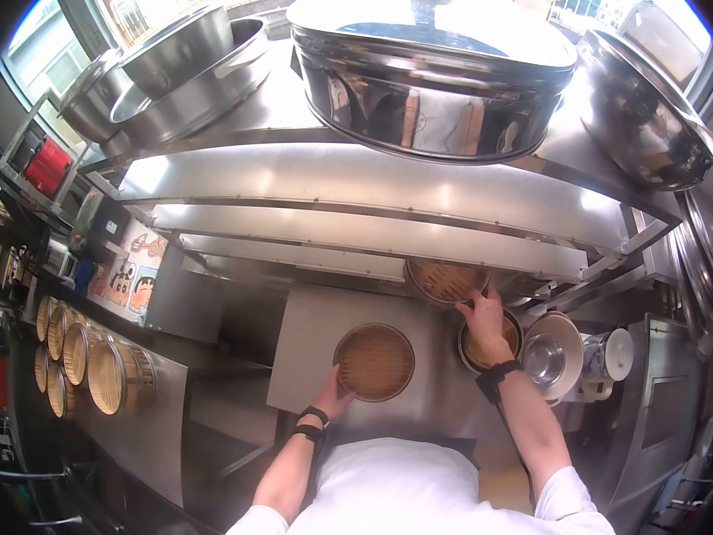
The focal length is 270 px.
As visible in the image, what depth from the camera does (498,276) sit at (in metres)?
0.66

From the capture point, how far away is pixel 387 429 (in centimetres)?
118.5

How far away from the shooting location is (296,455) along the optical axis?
417mm

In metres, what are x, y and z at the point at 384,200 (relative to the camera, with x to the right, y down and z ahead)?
(0.042, -0.100, 0.400)

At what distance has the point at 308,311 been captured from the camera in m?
0.83

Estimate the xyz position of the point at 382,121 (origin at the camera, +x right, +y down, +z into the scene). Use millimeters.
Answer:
(28, -162, 272)

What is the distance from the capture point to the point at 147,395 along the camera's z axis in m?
0.53

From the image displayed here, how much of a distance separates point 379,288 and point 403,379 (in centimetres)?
30.0

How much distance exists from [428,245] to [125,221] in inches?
54.22

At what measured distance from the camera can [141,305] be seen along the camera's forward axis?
848 millimetres

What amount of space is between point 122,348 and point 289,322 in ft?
1.77

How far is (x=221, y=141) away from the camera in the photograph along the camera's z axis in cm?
79.6

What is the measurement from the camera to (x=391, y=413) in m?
1.14

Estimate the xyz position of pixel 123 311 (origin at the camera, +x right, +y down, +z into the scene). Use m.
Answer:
(-0.998, 0.186, 0.844)

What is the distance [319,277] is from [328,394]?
1.278ft

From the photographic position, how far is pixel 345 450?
0.49m

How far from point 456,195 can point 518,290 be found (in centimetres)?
45.7
